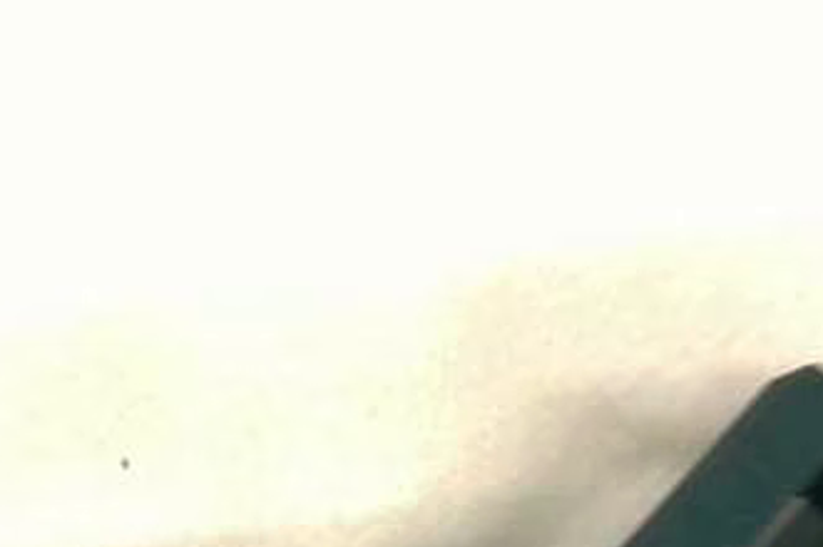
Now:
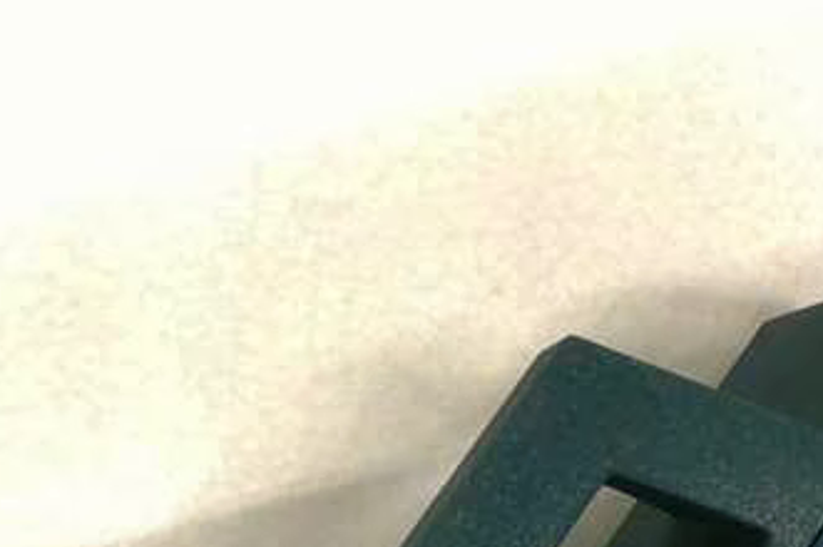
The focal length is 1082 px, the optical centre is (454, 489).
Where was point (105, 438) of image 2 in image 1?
[377, 427]
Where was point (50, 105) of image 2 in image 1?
[369, 173]
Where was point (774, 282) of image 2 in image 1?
out of view
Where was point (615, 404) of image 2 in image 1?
out of view
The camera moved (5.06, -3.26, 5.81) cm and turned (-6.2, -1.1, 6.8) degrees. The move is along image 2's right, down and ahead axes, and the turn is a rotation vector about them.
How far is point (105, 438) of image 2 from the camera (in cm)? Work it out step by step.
In image 1: (377, 427)
Lens distortion: small
With the camera's turn undone = (377, 427) rotated by (6.2, 1.1, -6.8) degrees = (383, 317)
Shift in x = 383 - 105 = 278 px
Pixels from centre = 383 - 454 = -71 px
Depth = (focal length * move right - pixels from centre * move ahead) / shift = (1082 * 5.06 - (-71) * 5.81) / 278 = (5474.92 - (-412.51)) / 278 = 5887.43 / 278 = 21.2 cm
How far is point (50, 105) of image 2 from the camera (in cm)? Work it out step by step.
In image 1: (369, 173)
Lens distortion: small
With the camera's turn undone = (369, 173) rotated by (6.2, 1.1, -6.8) degrees = (342, 54)
Shift in x = 342 - 50 = 292 px
Pixels from centre = 342 - 454 = -112 px
Depth = (focal length * move right - pixels from centre * move ahead) / shift = (1082 * 5.06 - (-112) * 5.81) / 292 = (5474.92 - (-650.72)) / 292 = 6125.64 / 292 = 21.0 cm
